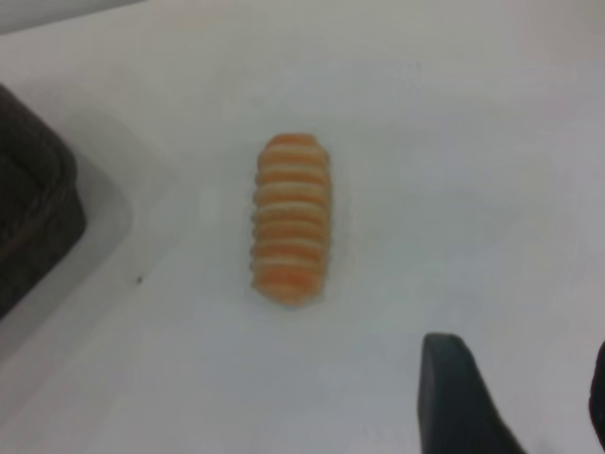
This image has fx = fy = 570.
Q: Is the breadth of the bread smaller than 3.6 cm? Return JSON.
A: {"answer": false}
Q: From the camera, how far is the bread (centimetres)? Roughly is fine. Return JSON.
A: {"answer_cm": 44}
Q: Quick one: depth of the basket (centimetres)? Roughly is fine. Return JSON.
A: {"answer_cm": 45}
